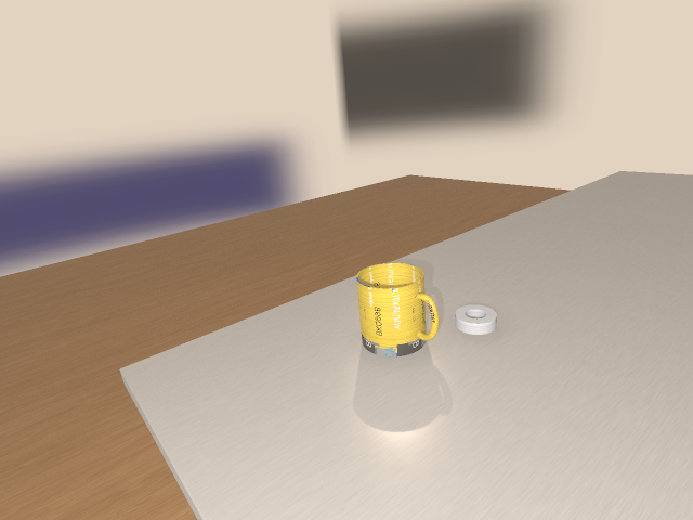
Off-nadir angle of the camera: 70°
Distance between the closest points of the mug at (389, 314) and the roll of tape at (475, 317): 5 cm
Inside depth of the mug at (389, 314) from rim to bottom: 10 cm
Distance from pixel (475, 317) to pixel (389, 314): 18 cm
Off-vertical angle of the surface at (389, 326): 0°
